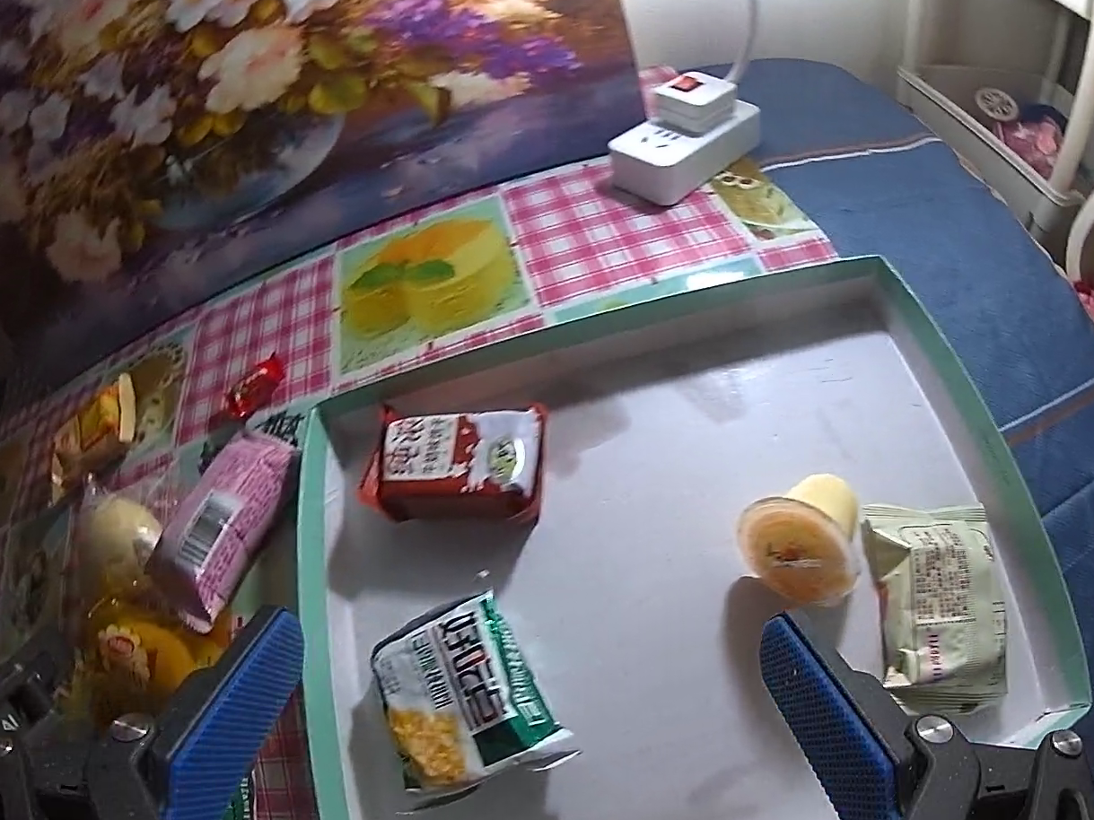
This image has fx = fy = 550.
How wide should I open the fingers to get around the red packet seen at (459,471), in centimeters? 4.4 centimeters wide.
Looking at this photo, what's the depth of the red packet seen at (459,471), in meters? 0.220 meters from the camera.
